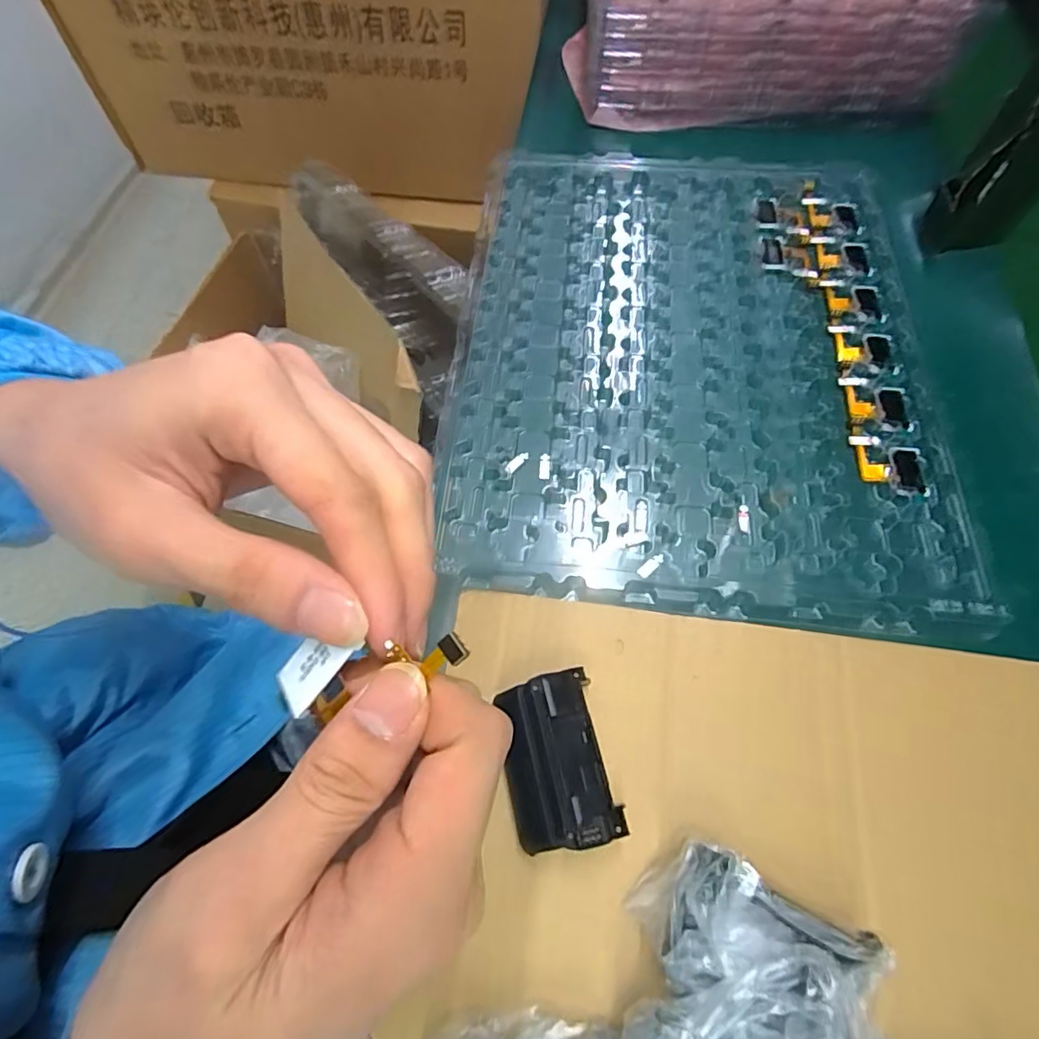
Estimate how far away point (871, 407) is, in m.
0.349
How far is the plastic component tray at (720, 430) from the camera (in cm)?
37.5
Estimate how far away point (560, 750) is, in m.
0.243
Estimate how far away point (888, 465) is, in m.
0.329
